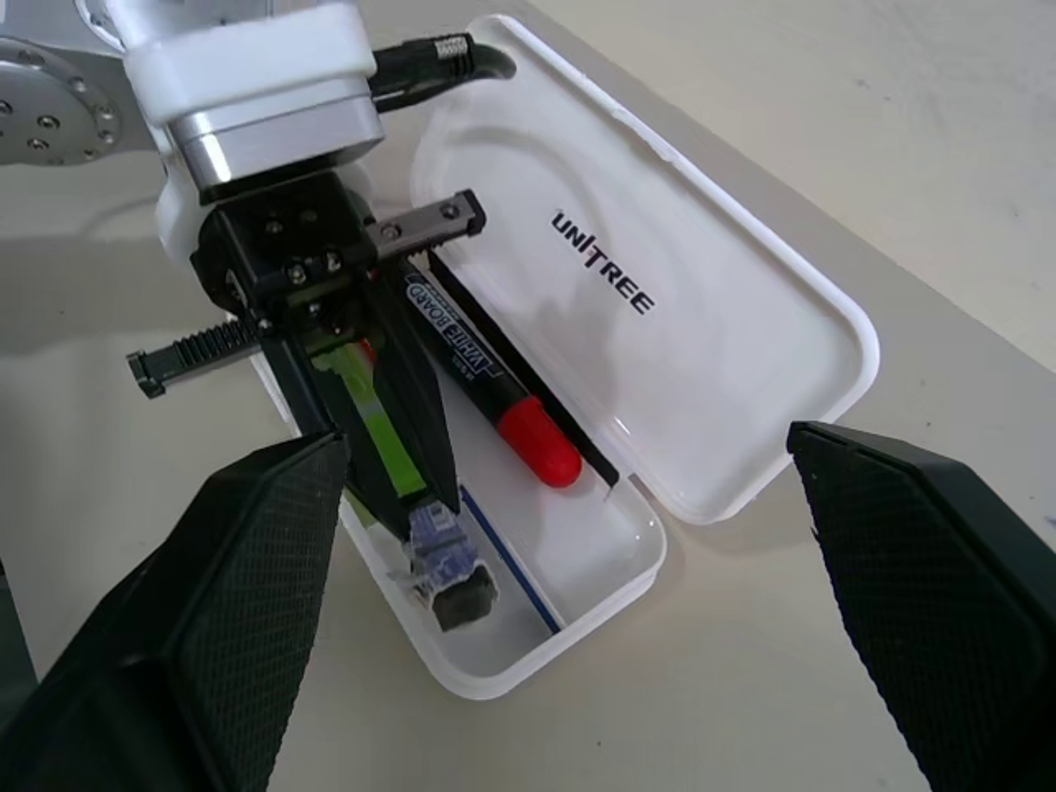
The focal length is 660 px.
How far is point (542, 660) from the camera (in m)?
0.20
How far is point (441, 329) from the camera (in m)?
0.25
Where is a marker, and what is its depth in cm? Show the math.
Position in the image: (492, 388)
Opposite edges: (463, 391), (498, 361)
Size in the image = sqrt((498 - 463)^2 + (391 - 361)^2) = 46 px
True size ≈ 1.7 cm
Distance = focal length * true size / size in the image = 660 * 1.7 / 46 = 24.4 cm
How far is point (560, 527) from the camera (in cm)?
21.8
